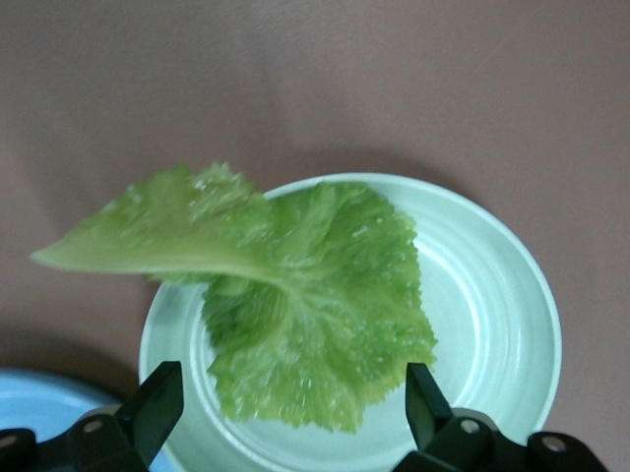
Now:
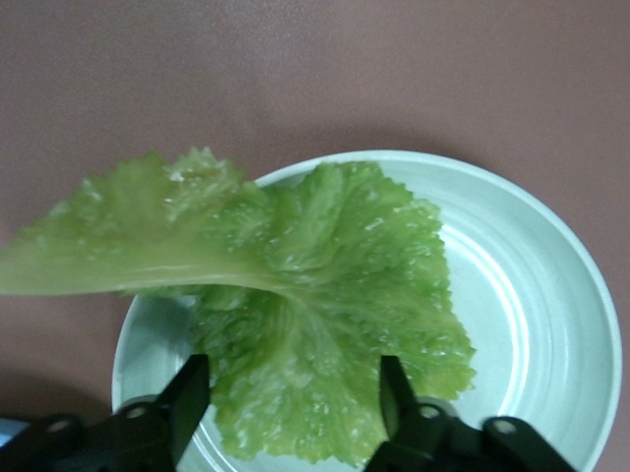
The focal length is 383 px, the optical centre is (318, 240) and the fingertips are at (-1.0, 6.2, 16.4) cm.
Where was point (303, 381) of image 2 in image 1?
[292, 359]
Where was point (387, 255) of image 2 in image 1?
[369, 258]
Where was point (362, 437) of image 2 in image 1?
[339, 407]
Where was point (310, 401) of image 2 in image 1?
[297, 376]
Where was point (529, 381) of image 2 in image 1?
[488, 369]
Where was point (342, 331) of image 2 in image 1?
[327, 320]
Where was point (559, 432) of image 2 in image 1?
[510, 412]
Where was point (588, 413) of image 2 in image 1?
[533, 397]
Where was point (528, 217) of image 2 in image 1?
[491, 233]
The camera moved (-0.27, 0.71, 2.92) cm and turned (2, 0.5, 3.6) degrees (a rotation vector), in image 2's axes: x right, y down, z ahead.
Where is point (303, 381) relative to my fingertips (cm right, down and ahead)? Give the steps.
Same point in image 1: (292, 359)
Lens distortion: small
Corrected for the turn = (292, 359) rotated by (-2, -0.5, -3.6) degrees = (296, 375)
Shift in x = 296 - 303 = -7 px, too small to triangulate
Depth ≈ 14.9 cm
Right of the camera = (x - centre x) · depth / focal length = (303 - 318) · 14.9 / 383 = -0.6 cm
Down from the camera = (y - centre y) · depth / focal length = (381 - 240) · 14.9 / 383 = 5.5 cm
Offset = (right, down, depth) - fingertips = (-0.6, 5.5, 14.9) - (-1.0, 6.2, 16.4) = (0.4, -0.7, -1.5) cm
Between the fingers? yes
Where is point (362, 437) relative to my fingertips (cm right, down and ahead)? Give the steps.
Same point in image 1: (339, 407)
Lens distortion: small
Corrected for the turn = (339, 407) rotated by (-2, -0.5, -3.6) degrees = (347, 421)
Shift in y = 421 - 437 = -16 px
Pixels from centre = 421 - 240 = 181 px
Depth = (focal length · move down - pixels from centre · move ahead) / shift = (383 · 0.71 - 181 · 2.92) / (-16) = (271.93 - 528.52) / (-16) = -256.59 / (-16) = 16.0 cm
Right of the camera = (x - centre x) · depth / focal length = (362 - 318) · 16.0 / 383 = 1.8 cm
Down from the camera = (y - centre y) · depth / focal length = (437 - 240) · 16.0 / 383 = 8.2 cm
Offset = (right, down, depth) - fingertips = (1.8, 8.2, 16.0) - (-1.0, 6.2, 16.4) = (2.8, 2.0, -0.4) cm
Between the fingers? no
